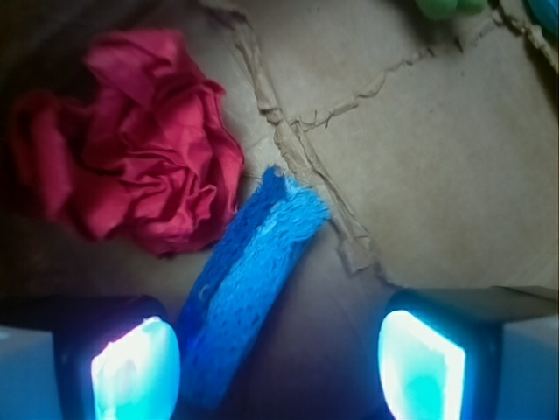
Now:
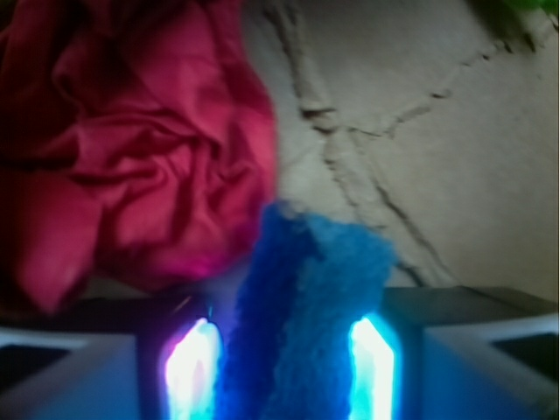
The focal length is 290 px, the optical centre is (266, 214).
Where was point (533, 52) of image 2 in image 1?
[461, 52]
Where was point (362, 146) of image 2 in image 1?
[303, 133]
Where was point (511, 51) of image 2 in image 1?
[434, 55]
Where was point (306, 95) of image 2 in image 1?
[261, 99]
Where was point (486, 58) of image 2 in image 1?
[409, 64]
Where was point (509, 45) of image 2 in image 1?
[433, 51]
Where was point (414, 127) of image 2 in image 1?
[343, 119]
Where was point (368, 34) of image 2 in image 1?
[315, 50]
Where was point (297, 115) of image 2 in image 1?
[256, 112]
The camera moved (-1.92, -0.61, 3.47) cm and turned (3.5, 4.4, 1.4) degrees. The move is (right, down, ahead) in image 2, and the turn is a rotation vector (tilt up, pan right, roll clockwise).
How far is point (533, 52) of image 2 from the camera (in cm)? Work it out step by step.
Same point in image 1: (461, 52)
Lens distortion: too large to triangulate
Estimated depth ≈ 7.8 cm
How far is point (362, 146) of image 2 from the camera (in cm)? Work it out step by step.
Same point in image 1: (303, 133)
Lens distortion: small
With the camera's turn undone = (303, 133) rotated by (-3.5, -4.4, -1.4) degrees = (278, 152)
Parallax in x = 278 − 362 = -84 px
Pixels from centre = 278 − 266 = 12 px
Depth = (focal length × move right − pixels from centre × move ahead) / parallax = (290 × (-1.92) − 12 × 3.47) / (-84) = (-556.8 − 41.64) / (-84) = -598.44 / (-84) = 7.1 cm
